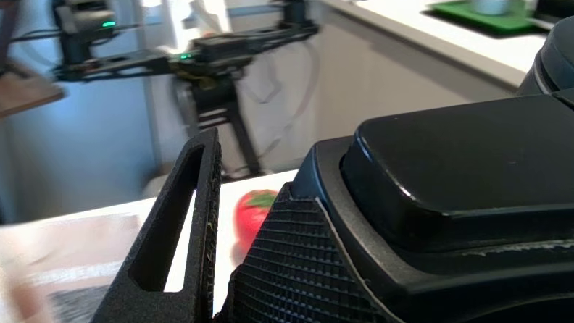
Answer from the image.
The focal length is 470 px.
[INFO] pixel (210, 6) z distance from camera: 129 cm.
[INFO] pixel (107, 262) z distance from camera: 32 cm.
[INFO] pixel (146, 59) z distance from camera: 123 cm.
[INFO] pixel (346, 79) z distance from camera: 173 cm.
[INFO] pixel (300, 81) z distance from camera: 195 cm.
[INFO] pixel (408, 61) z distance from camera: 138 cm.
